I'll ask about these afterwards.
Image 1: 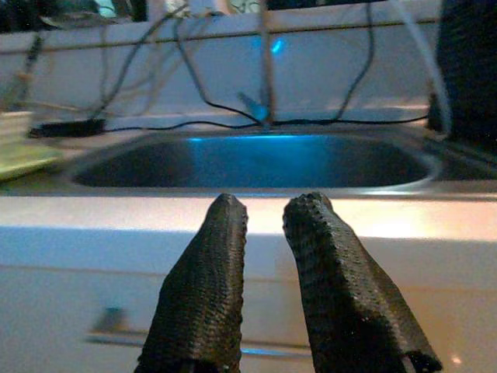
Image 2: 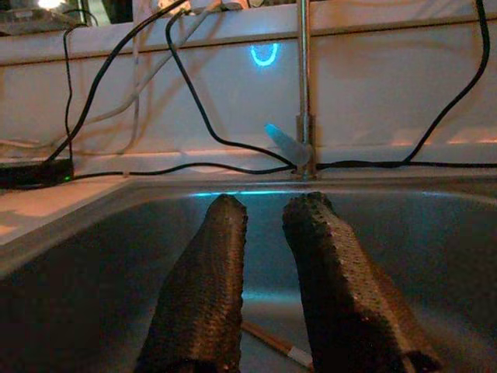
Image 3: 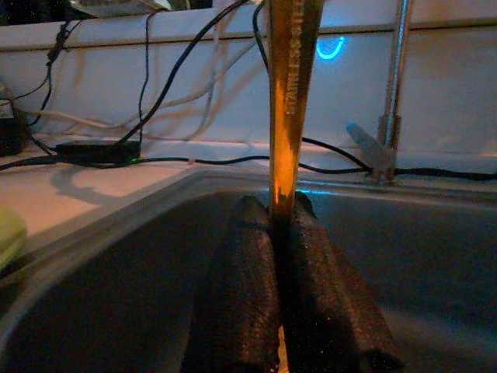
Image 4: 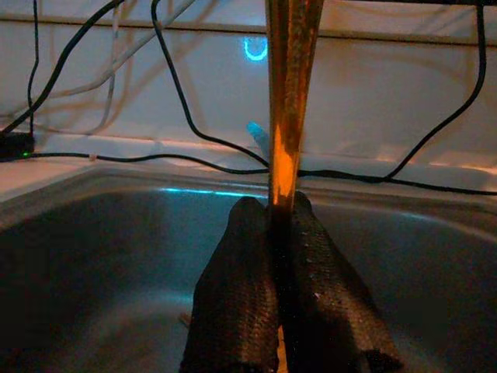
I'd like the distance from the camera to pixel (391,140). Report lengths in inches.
17.0
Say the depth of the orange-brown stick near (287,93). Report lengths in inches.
2.5
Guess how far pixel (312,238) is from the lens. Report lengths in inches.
2.8
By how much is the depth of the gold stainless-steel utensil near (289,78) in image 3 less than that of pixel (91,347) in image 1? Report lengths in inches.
8.3
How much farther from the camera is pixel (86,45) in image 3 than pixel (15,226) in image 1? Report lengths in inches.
11.7
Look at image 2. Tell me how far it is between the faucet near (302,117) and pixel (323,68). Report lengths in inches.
3.1
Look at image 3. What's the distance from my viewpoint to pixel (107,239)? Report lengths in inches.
10.5
